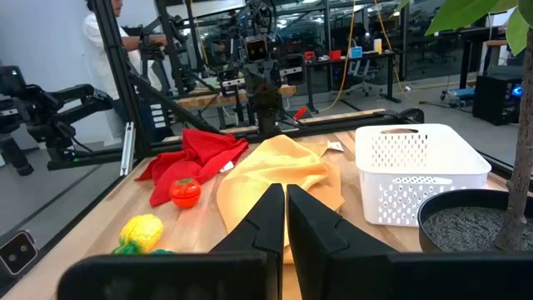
**Question:** If the round red plastic tomato at pixel (186, 187) were pushed sideways toward the image's middle, would it go right or left?
**Answer:** Right

**Question:** Which side of the gripper, right or left, faces toward the round red plastic tomato at pixel (186, 187) in the camera image?
**Answer:** Left

